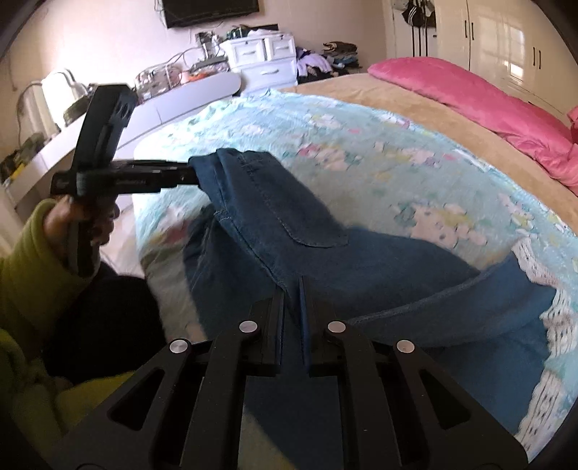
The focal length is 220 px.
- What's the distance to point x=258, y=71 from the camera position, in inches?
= 51.2
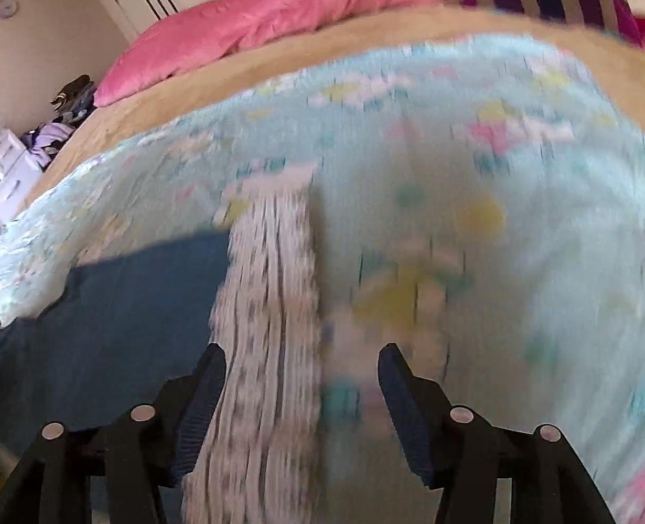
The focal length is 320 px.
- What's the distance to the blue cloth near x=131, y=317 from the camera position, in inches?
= 8.5
